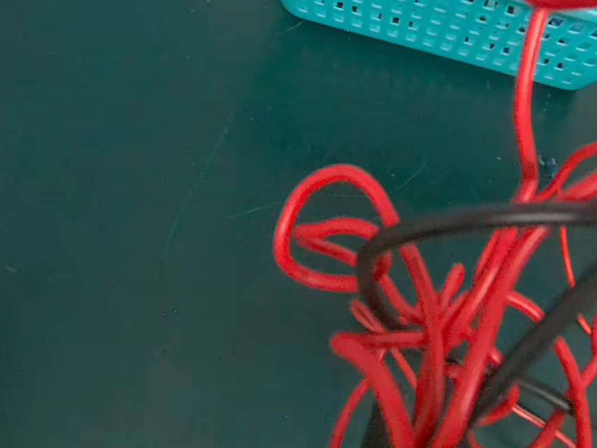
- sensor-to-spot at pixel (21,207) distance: 257 millimeters
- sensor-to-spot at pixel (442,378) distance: 87 millimeters
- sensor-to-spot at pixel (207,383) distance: 229 millimeters
